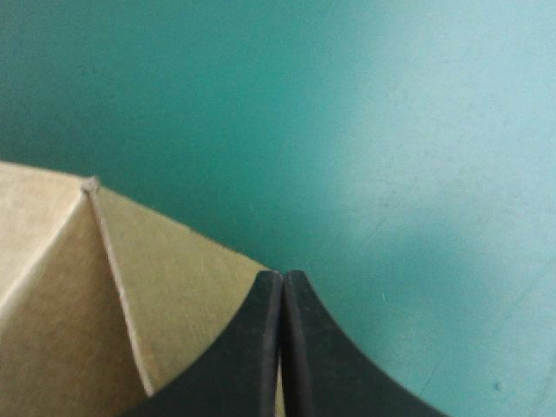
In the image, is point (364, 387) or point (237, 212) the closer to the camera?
point (364, 387)

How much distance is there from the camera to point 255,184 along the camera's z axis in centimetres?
29.7

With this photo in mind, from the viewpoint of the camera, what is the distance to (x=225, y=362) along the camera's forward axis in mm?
77

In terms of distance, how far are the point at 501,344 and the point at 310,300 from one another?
194 mm

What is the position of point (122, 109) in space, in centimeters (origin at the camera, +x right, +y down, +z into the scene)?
(-12.0, -7.7, 33.3)

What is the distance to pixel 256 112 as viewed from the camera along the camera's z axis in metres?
0.298

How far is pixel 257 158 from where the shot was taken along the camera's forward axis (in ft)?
0.975

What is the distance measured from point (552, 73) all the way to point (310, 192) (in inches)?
6.03

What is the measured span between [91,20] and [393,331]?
1.063 feet

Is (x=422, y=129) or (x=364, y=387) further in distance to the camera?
(x=422, y=129)

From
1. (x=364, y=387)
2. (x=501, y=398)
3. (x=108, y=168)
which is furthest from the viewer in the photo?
(x=108, y=168)

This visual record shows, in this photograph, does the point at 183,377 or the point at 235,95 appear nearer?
the point at 183,377

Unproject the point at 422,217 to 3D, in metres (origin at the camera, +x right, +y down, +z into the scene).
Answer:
(0.087, 0.005, 0.262)

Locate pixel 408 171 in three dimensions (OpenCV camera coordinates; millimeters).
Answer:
(80, -23, 265)

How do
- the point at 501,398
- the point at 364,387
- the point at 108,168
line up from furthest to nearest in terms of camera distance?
1. the point at 108,168
2. the point at 501,398
3. the point at 364,387

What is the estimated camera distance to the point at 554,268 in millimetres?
239

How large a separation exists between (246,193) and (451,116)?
5.46 inches

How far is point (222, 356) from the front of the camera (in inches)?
3.08

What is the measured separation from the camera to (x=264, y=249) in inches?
11.55

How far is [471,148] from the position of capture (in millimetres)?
254

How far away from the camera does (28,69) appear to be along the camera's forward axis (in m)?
0.365

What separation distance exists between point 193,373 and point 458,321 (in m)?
0.219

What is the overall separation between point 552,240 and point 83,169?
0.323 metres
